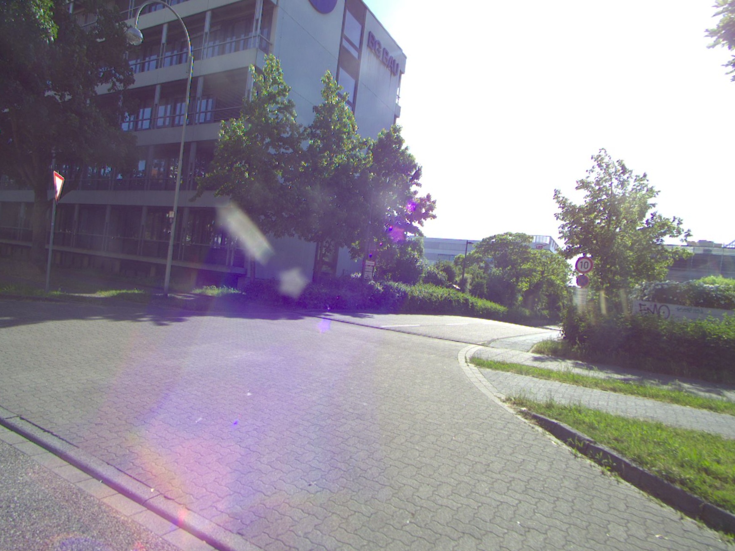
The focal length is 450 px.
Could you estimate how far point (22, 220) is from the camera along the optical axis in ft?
111

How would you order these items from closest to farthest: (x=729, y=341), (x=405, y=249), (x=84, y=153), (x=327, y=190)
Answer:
1. (x=729, y=341)
2. (x=84, y=153)
3. (x=327, y=190)
4. (x=405, y=249)

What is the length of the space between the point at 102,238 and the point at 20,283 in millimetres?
15402

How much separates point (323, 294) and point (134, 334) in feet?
29.2

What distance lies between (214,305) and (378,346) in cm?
719

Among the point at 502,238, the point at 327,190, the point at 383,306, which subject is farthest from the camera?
the point at 502,238

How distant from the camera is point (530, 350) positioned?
11631mm

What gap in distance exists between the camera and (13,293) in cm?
1087

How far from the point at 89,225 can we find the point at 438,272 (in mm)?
26056

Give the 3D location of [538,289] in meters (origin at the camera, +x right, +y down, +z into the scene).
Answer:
(25.30, 1.96, 68.79)

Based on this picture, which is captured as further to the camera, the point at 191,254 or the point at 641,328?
the point at 191,254

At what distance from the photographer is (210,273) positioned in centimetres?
2518

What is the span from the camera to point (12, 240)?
120 ft

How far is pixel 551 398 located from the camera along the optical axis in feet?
19.9

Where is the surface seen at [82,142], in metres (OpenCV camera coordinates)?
(-9.22, -4.13, 14.31)

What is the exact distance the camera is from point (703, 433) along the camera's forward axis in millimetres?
5456

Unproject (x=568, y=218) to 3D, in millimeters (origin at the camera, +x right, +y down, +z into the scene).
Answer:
(8172, -2218, 18970)

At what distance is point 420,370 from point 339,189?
47.9 ft

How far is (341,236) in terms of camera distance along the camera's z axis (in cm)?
1869

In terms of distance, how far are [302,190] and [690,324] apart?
41.5ft

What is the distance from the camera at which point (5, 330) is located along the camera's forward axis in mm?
7158

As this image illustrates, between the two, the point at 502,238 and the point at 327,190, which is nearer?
the point at 327,190

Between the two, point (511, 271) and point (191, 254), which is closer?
point (191, 254)
